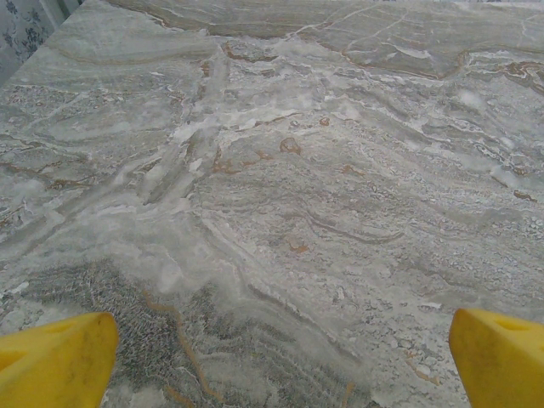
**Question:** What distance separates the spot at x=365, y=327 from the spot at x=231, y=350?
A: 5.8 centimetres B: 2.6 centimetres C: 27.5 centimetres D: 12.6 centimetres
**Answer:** A

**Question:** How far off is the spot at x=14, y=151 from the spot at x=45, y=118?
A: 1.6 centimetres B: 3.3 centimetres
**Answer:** B

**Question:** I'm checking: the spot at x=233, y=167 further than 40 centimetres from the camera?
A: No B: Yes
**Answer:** A

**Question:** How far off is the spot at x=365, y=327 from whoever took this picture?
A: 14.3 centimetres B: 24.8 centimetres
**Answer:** A

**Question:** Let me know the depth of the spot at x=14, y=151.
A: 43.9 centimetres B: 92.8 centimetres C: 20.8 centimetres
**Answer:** C

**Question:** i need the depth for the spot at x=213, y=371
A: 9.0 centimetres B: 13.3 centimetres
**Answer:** B

